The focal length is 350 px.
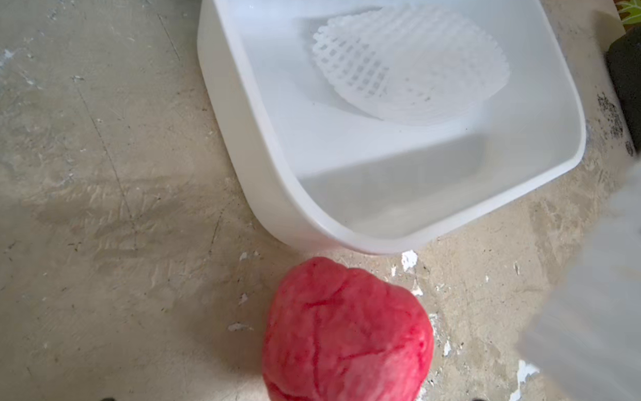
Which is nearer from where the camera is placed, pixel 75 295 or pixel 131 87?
pixel 75 295

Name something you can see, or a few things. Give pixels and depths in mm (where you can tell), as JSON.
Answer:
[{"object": "white tub", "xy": [223, 95]}, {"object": "bare red apple", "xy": [345, 356], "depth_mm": 120}]

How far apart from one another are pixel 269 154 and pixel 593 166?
0.414 meters

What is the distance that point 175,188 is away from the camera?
165 mm

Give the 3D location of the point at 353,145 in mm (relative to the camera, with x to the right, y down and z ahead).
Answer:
(20, -32, 227)

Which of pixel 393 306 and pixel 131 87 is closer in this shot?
pixel 393 306

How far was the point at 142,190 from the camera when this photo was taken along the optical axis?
0.513ft

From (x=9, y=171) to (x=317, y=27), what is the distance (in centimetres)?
18.8

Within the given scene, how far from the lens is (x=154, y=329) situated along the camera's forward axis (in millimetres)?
143

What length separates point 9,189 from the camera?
0.428 ft

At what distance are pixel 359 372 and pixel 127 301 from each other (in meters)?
0.100

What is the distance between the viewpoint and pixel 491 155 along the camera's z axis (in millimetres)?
291

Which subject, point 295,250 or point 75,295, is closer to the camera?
point 75,295

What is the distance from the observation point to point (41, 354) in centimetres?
12.1

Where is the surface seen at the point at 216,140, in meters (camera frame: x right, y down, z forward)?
(-0.056, -0.029, 0.182)

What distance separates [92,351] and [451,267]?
217 millimetres

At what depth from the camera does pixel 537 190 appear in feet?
1.083

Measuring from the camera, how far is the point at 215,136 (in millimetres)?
183
